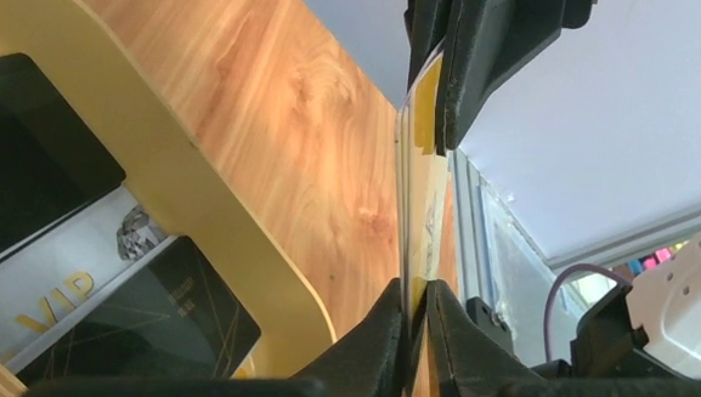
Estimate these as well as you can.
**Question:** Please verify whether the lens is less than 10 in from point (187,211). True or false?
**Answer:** True.

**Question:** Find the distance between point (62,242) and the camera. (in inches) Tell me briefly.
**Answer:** From the lens, point (62,242) is about 7 in away.

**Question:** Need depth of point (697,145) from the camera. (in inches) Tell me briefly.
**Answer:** In camera coordinates, point (697,145) has a depth of 22 in.

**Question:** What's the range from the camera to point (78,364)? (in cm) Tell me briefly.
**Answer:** From the viewpoint of this photo, point (78,364) is 17 cm away.

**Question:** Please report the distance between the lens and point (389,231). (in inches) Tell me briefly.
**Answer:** Point (389,231) lies at roughly 15 in from the camera.

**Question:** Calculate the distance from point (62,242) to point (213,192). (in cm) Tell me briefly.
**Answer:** Point (213,192) lies at a distance from point (62,242) of about 5 cm.

